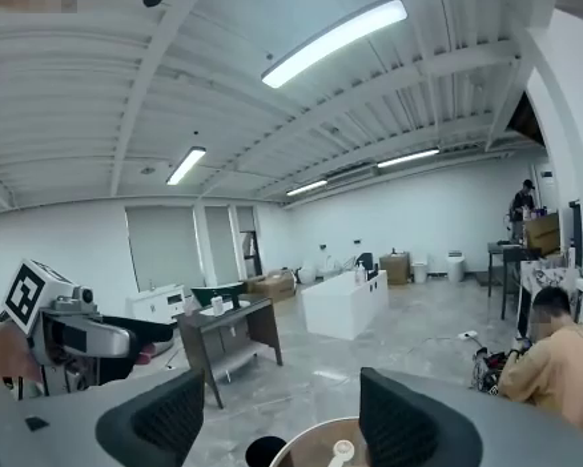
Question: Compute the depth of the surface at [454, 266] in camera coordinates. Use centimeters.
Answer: around 373.0 centimeters

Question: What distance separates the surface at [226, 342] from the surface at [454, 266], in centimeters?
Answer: around 471.9 centimeters

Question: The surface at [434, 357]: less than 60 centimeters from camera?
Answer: no

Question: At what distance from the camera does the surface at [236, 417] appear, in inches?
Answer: around 42.7 inches

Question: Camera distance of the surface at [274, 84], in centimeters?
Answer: around 160.5 centimeters

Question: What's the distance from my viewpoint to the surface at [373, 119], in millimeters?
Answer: around 2920 millimeters

